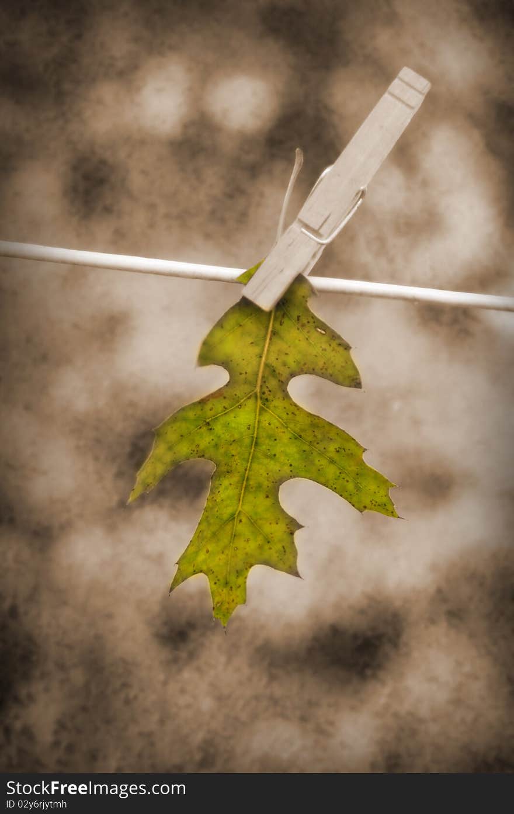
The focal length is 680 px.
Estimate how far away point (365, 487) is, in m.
0.21
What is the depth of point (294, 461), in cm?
21.3
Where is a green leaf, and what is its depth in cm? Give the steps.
Pixel: (261, 442)
Edge pixels: (222, 623), (298, 279)
Size in the image = √((298 - 222)² + (623 - 279)²) = 352 px
Real size ≈ 10.8 cm
Depth = focal length × real size / size in the image = 680 × 10.8 / 352 = 20.9 cm
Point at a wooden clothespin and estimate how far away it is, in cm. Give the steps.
Pixel: (338, 191)
Edge pixels: (257, 304), (420, 76)
Size in the image = √((420 - 257)² + (304 - 76)²) = 280 px
Real size ≈ 7.6 cm
Depth = focal length × real size / size in the image = 680 × 7.6 / 280 = 18.5 cm
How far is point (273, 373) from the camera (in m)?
0.20
